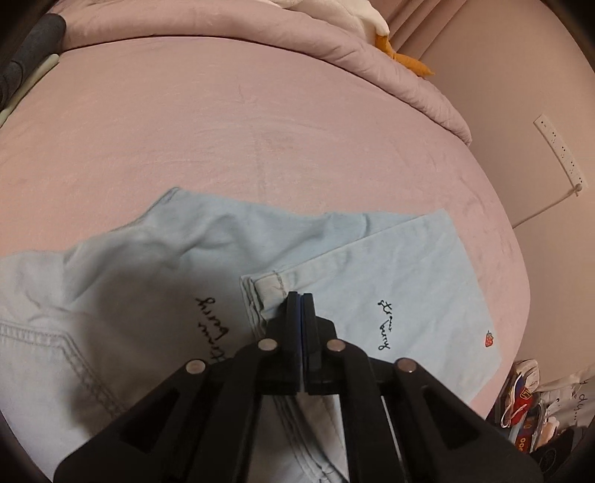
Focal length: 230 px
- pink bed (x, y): (260, 130)
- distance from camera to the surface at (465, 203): 31.5 cm
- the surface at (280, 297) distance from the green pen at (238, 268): not visible
